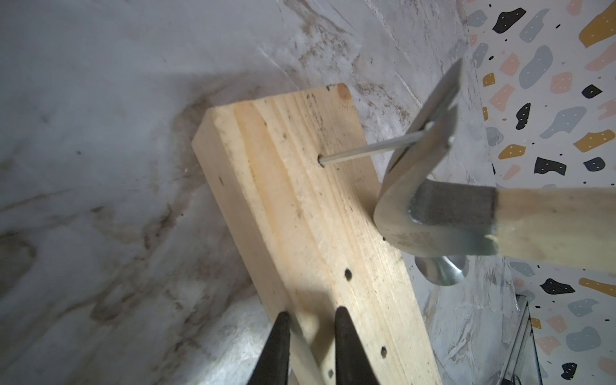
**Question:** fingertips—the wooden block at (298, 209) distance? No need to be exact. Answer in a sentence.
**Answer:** From the end effector fingertips to the wooden block at (298, 209) it is 5 cm.

